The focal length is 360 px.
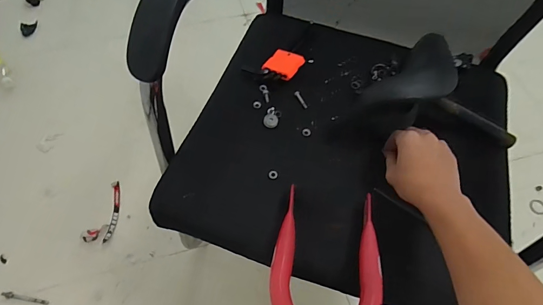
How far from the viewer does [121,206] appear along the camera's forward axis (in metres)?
0.950

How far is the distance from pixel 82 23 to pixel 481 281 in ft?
4.882

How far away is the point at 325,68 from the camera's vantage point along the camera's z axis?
605 mm

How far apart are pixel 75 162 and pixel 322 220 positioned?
0.825m

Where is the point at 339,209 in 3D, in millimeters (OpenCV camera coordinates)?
(90, 75, 470)

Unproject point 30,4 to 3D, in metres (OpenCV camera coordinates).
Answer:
(-0.878, -0.540, 1.297)

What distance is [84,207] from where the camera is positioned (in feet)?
3.117

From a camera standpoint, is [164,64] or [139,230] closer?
[164,64]

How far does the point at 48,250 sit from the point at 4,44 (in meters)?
0.751

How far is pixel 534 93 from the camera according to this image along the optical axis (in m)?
1.089

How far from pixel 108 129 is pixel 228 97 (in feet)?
2.040

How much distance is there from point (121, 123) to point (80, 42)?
468 millimetres

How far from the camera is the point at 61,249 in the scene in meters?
0.893

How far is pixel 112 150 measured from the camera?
1.011 m

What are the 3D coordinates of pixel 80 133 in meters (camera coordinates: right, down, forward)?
(-0.563, -0.057, 1.052)

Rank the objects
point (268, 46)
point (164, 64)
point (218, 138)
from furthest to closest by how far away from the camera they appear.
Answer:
point (268, 46) → point (218, 138) → point (164, 64)

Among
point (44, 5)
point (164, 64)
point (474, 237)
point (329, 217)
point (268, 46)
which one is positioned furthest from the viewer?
point (44, 5)

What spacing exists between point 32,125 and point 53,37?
0.385m

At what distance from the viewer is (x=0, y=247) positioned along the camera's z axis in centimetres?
89.5

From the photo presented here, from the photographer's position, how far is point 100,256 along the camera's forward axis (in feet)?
2.915

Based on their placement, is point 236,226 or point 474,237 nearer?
point 474,237

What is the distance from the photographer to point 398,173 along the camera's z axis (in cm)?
44.1

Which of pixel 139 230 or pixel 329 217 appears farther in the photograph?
pixel 139 230
